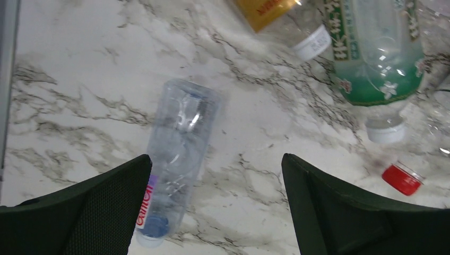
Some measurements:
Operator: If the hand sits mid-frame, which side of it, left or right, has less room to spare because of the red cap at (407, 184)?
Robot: right
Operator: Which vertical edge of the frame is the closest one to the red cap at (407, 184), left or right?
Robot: right
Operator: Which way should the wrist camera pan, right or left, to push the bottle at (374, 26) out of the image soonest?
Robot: left
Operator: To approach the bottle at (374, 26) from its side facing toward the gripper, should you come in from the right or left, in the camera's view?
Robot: left
